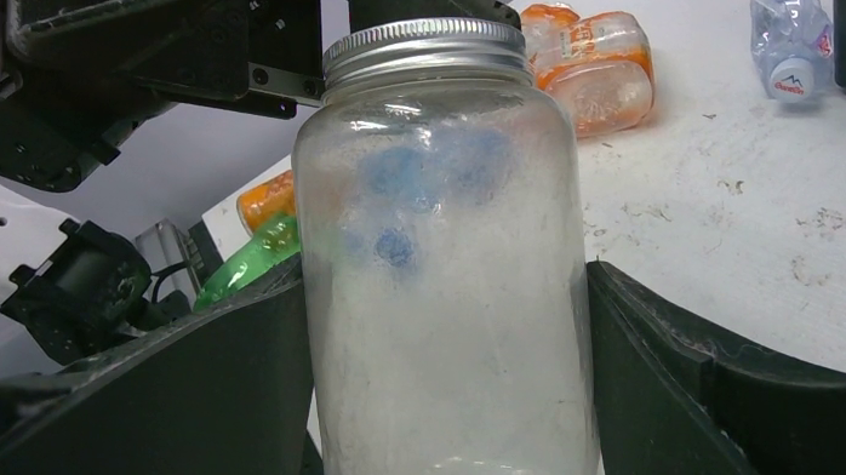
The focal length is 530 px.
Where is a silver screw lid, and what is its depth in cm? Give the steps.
Pixel: (476, 47)
Edges: (322, 62), (524, 47)
Apparent size = √((524 − 322)² + (62 − 47)²) = 203 px
Actual size ≈ 4.6 cm
Depth = focal length × actual size / apparent size = 530 × 4.6 / 203 = 12.0 cm
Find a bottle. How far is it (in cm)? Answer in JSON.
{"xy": [444, 257], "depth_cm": 10.5}
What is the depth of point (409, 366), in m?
0.11
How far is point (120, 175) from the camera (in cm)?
65.7
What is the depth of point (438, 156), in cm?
10.4
